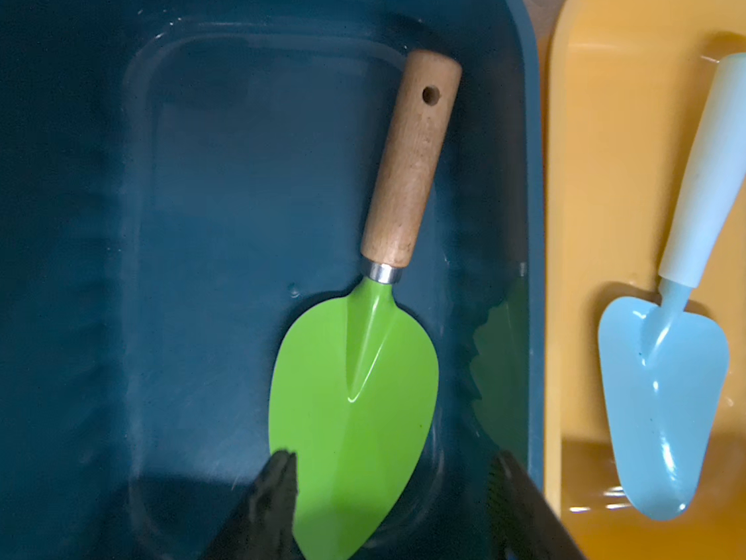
As seen from the wrist camera, should the dark blue bin at pixel <200, 18> be pushed left or right so that it lines up with the gripper?
=> right
From the camera's view, is the gripper positioned to the right of the green shovel at pixel <354, 374>?
=> yes
To land on the green shovel at pixel <354, 374>, should the dark blue bin at pixel <200, 18> move up or down on screen?
=> down
